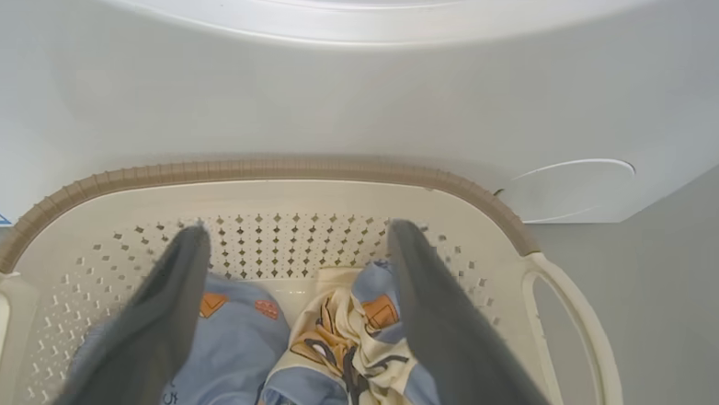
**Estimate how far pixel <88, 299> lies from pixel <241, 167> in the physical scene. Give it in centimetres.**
12cm

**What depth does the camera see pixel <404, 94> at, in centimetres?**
22cm

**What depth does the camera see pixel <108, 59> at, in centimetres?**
17cm

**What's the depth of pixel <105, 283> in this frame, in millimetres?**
270mm

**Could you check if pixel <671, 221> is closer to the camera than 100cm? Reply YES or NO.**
YES

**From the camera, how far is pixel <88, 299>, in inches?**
10in

